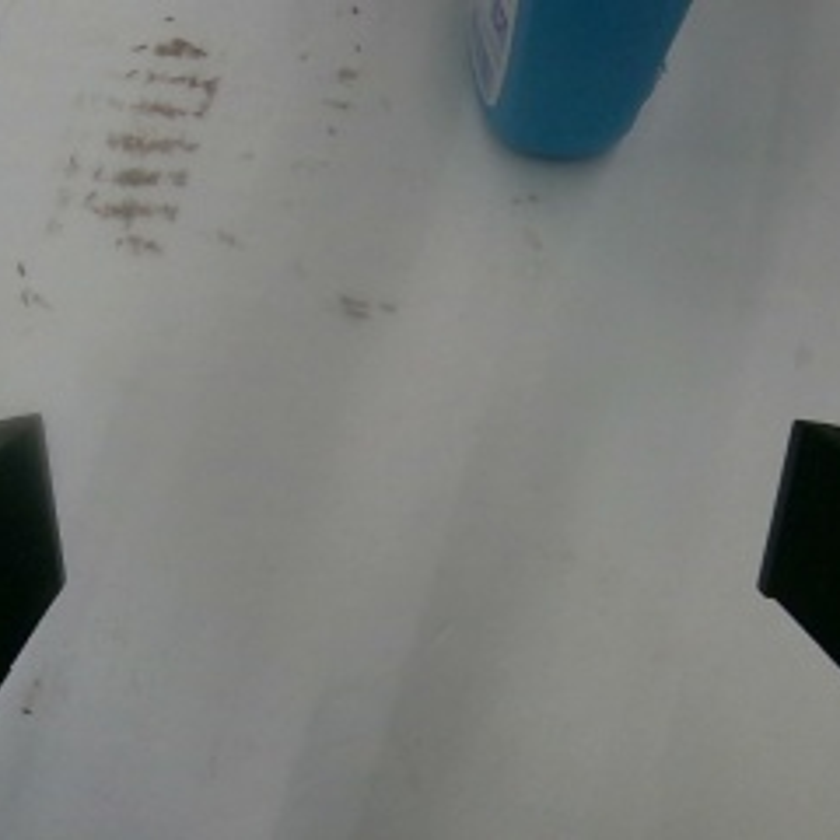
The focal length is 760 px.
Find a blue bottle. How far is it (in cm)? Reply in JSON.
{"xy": [565, 54], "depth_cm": 17.7}
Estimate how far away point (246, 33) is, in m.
0.238
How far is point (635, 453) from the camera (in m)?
0.204
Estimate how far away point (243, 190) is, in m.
0.228
